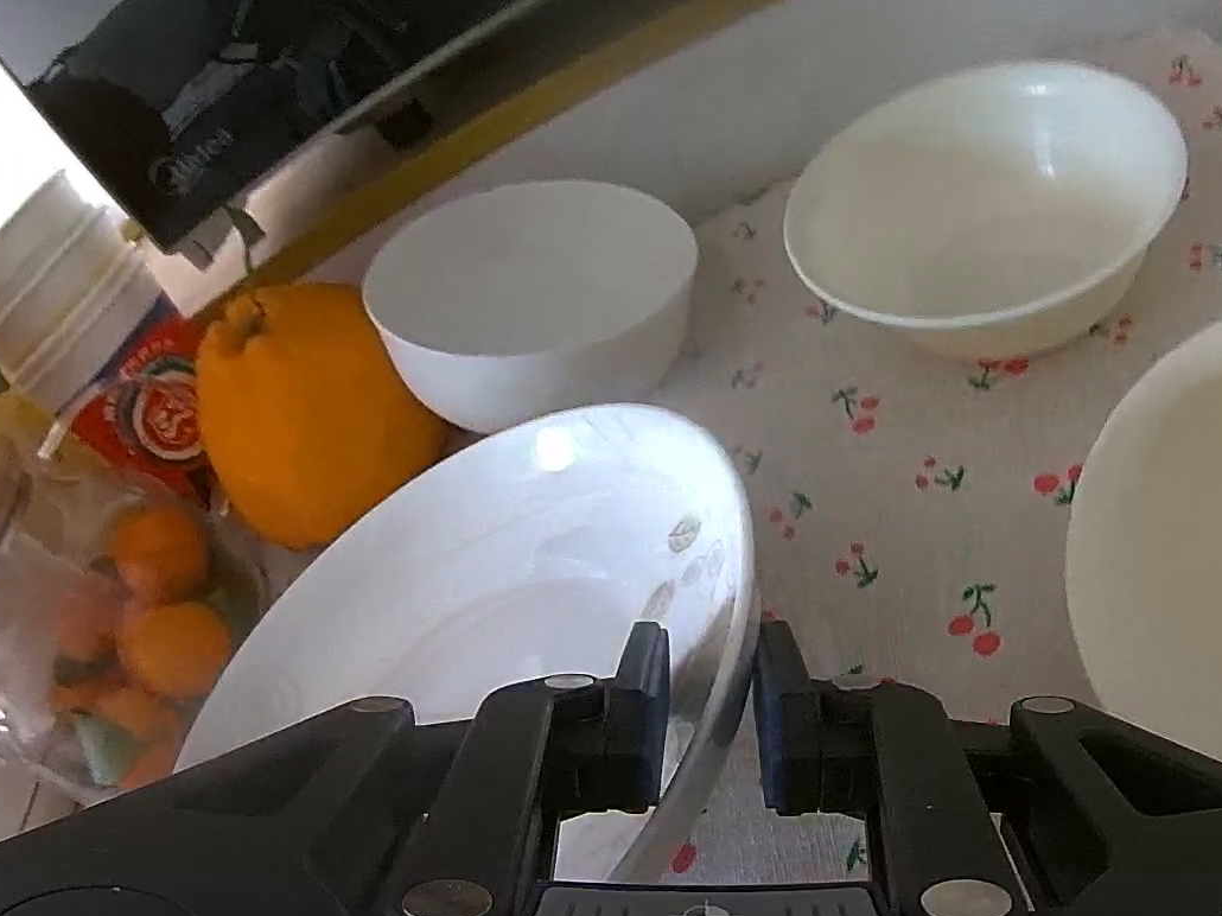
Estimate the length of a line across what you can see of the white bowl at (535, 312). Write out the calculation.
Physical size ≈ 10.1 cm
Edges: (381, 334), (696, 267)
Size in pixels = sqrt((696 - 381)^2 + (334 - 267)^2) = 322 px
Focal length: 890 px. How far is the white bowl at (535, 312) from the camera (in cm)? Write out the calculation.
Distance from the camera = focal length * physical size / size in pixels = 890 * 10.1 / 322 = 27.9 cm
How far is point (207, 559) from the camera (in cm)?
29.9
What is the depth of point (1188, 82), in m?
0.266
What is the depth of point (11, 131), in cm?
31.2
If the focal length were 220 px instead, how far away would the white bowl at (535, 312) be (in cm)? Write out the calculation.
Distance from the camera = focal length * physical size / size in pixels = 220 * 10.1 / 322 = 6.9 cm
